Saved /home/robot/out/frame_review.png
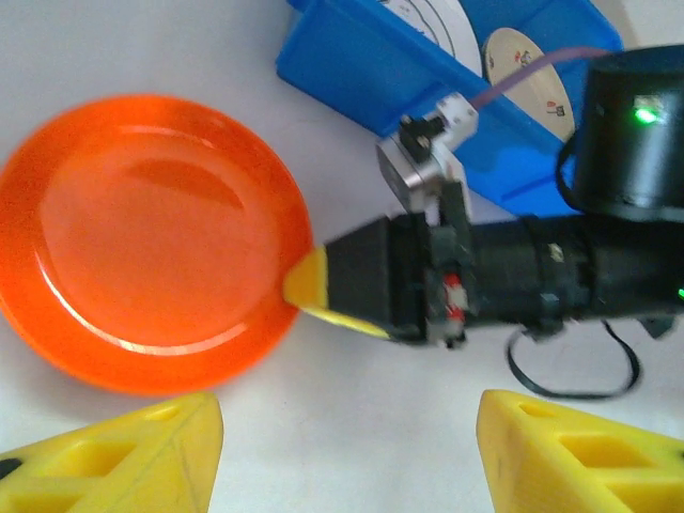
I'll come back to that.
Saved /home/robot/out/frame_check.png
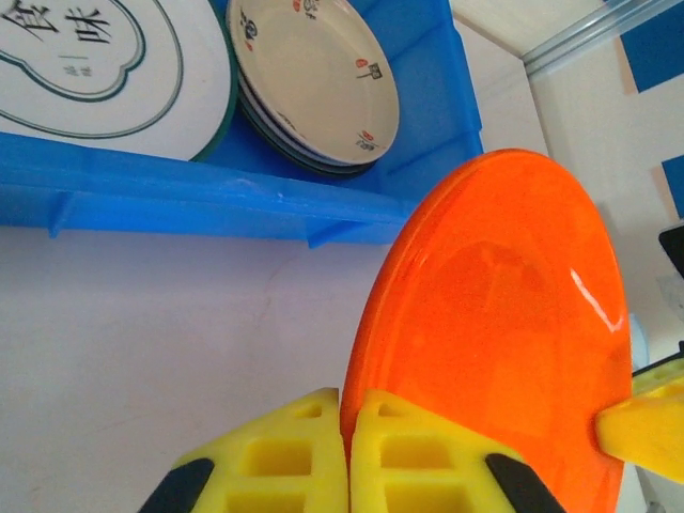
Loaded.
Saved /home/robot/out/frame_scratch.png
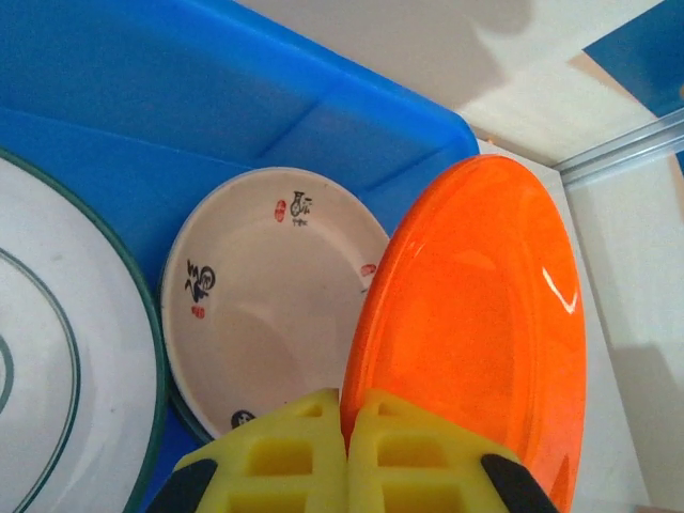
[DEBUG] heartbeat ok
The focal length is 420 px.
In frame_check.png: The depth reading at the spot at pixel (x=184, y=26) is 23.9 centimeters.
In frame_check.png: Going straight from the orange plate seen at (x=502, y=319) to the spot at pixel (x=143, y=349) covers 17.4 centimeters.
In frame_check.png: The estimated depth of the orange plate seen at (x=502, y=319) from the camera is 15.0 centimeters.
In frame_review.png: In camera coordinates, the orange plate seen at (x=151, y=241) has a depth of 22.2 centimeters.
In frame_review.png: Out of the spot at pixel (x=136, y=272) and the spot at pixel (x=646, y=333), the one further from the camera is the spot at pixel (x=646, y=333).
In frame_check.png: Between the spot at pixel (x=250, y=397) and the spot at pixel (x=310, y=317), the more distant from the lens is the spot at pixel (x=310, y=317).
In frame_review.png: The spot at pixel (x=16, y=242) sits 18.7 centimeters from the camera.
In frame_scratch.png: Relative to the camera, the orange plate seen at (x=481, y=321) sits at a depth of 14.8 centimeters.
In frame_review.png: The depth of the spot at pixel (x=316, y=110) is 31.7 centimeters.
